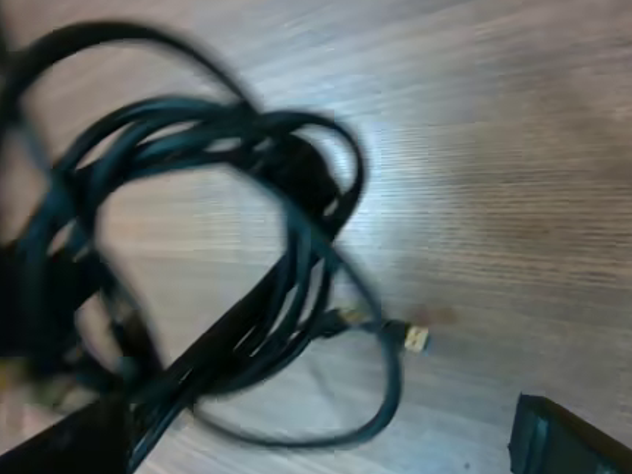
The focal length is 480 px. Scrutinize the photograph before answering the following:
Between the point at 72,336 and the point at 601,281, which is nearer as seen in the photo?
the point at 72,336

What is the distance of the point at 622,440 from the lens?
0.218 meters

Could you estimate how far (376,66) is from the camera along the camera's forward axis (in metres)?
0.299

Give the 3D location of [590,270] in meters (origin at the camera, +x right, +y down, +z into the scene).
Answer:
(0.133, 0.016, 0.225)

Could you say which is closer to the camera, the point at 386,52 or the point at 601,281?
the point at 601,281

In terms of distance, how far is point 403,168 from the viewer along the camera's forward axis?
0.288m

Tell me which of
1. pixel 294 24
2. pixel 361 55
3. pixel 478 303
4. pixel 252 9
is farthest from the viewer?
pixel 252 9

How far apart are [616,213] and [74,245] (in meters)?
0.229

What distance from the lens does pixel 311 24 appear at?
331 mm

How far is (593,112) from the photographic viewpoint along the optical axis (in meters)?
0.223

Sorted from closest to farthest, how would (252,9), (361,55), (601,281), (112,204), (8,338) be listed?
1. (8,338)
2. (601,281)
3. (361,55)
4. (252,9)
5. (112,204)

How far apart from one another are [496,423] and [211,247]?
10.05 inches

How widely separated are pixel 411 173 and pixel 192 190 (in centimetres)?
21.0

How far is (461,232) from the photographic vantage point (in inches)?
10.47

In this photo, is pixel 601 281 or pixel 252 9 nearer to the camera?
pixel 601 281

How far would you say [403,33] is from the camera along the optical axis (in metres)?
0.287

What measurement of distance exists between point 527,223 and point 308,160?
0.456ft

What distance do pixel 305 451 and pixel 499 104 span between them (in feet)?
0.870

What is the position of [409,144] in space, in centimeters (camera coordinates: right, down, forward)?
(5.7, -5.5, 28.5)

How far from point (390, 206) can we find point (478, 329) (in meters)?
0.090

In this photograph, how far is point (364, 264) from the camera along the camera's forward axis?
0.307 metres

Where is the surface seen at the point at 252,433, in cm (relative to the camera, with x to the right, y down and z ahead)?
(-5.0, 15.6, 37.7)

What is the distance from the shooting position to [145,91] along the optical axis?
0.459 m
